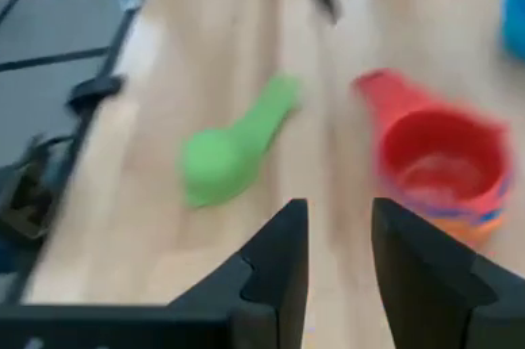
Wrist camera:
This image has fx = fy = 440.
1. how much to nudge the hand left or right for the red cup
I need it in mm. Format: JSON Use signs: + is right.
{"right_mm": 84}
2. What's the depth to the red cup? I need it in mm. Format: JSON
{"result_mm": 284}
